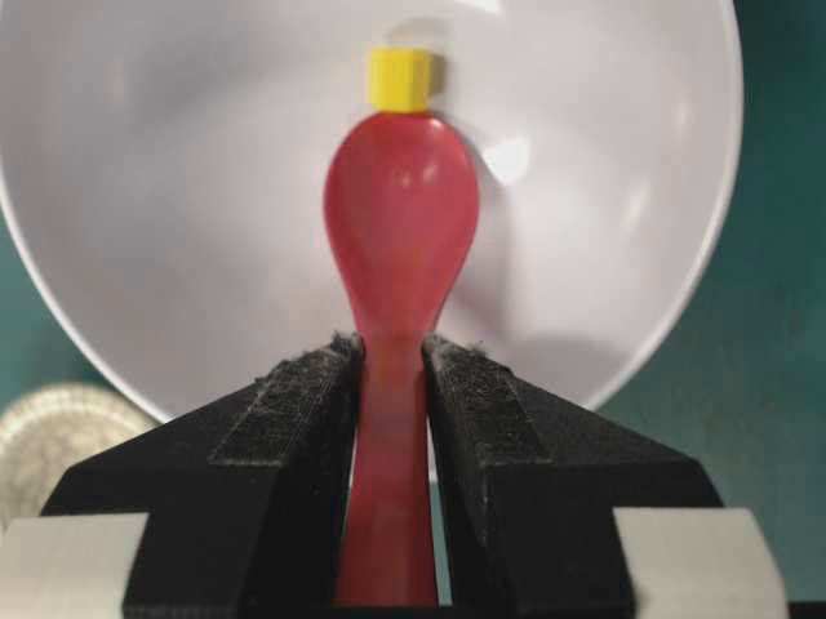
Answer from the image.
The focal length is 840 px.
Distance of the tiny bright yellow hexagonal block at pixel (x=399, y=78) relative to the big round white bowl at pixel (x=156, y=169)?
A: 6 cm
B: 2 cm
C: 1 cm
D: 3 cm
A
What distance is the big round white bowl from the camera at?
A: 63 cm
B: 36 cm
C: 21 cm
C
